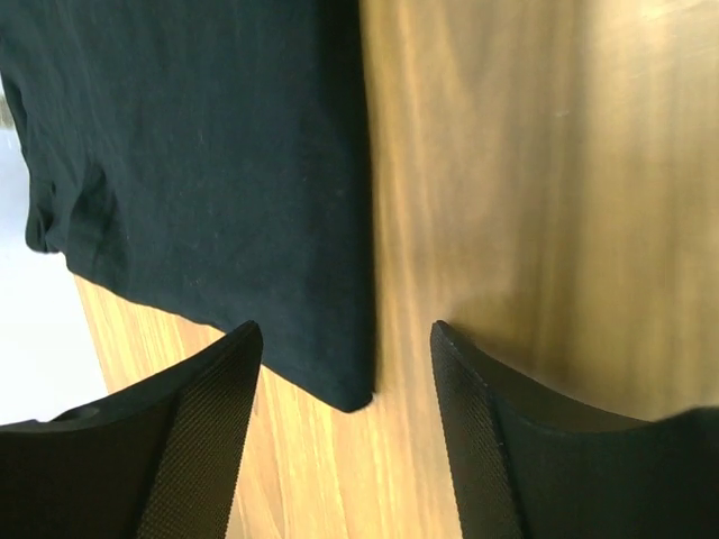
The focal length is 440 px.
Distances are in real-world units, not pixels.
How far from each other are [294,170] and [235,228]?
58 mm

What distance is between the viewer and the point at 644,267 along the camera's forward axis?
0.345ft

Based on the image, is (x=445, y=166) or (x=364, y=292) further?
(x=364, y=292)

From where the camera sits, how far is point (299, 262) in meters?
0.188

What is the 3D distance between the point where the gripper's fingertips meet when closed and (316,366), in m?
0.056

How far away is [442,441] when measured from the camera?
0.167 meters

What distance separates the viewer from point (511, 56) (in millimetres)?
112

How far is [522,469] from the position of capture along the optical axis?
0.064 metres

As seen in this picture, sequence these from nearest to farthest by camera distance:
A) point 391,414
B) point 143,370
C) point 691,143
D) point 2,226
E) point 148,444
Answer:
point 148,444 → point 691,143 → point 391,414 → point 143,370 → point 2,226

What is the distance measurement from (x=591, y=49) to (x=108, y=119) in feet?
0.942

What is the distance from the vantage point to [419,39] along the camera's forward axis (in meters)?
0.128

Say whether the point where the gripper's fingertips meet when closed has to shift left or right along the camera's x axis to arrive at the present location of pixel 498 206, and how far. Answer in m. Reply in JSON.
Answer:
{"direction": "right", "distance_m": 0.045}

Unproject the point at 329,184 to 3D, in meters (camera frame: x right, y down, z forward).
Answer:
(-0.012, -0.034, 0.162)

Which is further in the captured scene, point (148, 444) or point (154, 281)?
point (154, 281)

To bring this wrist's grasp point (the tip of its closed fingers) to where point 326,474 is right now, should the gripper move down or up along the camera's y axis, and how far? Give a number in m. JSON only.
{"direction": "down", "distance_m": 0.088}

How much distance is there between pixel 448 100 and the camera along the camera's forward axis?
0.417 ft

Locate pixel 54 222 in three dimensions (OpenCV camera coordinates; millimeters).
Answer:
(-284, -49, 400)

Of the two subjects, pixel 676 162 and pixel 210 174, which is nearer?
pixel 676 162

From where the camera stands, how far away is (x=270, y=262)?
0.202 metres

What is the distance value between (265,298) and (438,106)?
4.89 inches

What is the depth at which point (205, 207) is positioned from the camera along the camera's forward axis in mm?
229

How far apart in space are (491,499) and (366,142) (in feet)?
0.371

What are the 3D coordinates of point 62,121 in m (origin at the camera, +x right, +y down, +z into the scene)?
(-0.232, -0.119, 0.335)

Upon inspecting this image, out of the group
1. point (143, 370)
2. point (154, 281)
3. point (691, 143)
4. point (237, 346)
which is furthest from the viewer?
point (143, 370)

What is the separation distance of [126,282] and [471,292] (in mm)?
293

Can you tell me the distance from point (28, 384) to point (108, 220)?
279 millimetres

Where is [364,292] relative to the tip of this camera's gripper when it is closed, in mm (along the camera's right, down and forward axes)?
(6, -10, 17)
